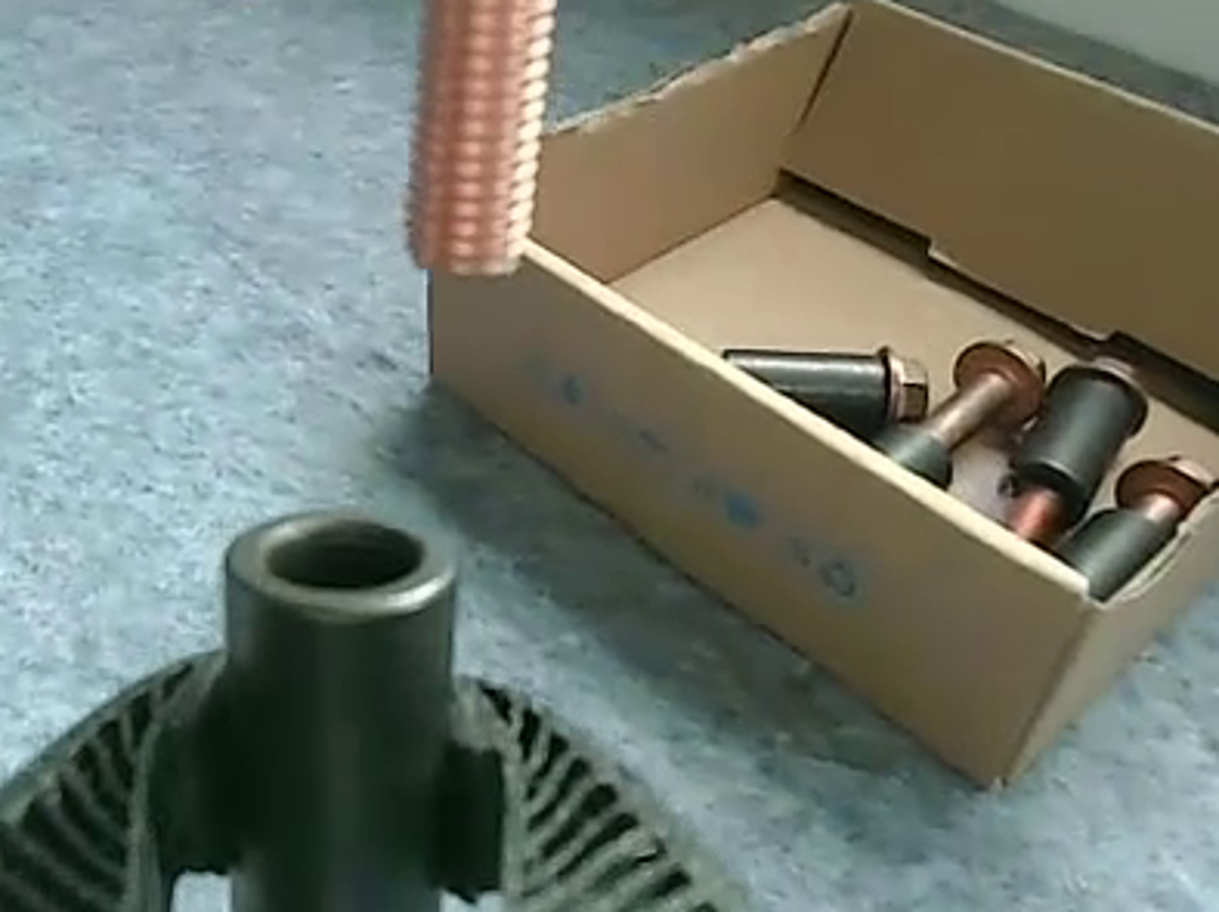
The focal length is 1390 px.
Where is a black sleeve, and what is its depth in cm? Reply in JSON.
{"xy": [341, 740], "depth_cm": 10.7}
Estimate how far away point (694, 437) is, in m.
0.257
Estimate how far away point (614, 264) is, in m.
0.353
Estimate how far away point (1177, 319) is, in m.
0.315
